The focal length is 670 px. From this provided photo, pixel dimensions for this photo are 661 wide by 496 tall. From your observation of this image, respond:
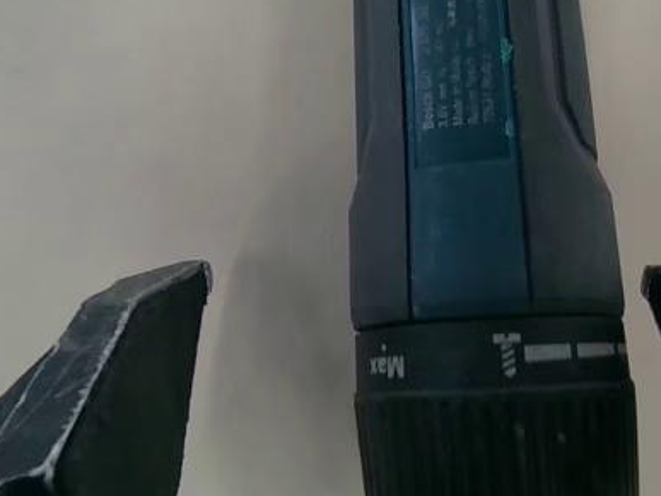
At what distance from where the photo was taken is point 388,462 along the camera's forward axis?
88 millimetres

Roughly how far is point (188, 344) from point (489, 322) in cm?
4.0

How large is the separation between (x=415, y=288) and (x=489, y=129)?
0.023m

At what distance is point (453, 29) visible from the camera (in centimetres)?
8.9

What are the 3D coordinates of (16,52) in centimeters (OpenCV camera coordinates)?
(-5.6, -3.5, 12.1)

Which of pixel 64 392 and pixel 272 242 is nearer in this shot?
pixel 64 392

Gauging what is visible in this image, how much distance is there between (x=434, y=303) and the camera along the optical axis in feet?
0.279

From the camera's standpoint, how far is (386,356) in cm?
8.9

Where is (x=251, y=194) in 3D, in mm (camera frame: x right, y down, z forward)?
(-13, -9, 116)

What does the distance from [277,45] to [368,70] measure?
0.108ft

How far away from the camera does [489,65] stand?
0.087m

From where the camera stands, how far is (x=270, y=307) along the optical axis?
11.2cm

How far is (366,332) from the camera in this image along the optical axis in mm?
92

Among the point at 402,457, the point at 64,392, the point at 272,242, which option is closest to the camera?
the point at 64,392

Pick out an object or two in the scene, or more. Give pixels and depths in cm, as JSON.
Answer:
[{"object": "black collar", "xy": [499, 448], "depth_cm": 8.2}]

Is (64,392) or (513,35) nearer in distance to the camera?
(64,392)

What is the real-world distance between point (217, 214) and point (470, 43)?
0.170 ft

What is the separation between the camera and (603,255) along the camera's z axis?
3.43 inches
